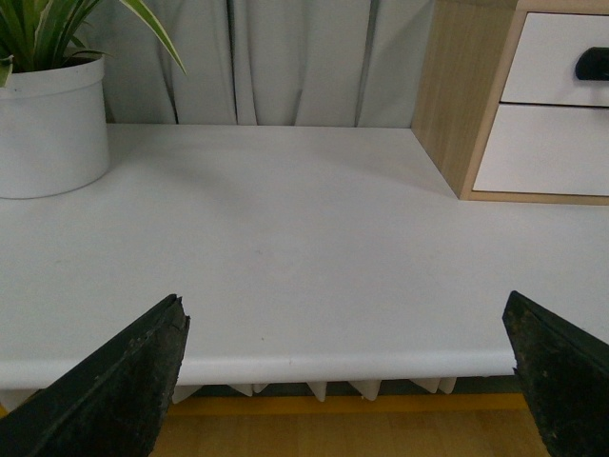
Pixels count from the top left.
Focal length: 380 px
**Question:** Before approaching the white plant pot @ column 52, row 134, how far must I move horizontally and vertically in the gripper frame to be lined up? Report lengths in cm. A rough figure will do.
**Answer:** Left 28 cm / down 4 cm

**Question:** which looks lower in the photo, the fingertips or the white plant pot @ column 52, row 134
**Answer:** The fingertips

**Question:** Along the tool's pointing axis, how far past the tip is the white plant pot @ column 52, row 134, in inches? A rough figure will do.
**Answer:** 13 in

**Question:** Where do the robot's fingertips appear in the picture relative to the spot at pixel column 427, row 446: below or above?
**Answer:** Above

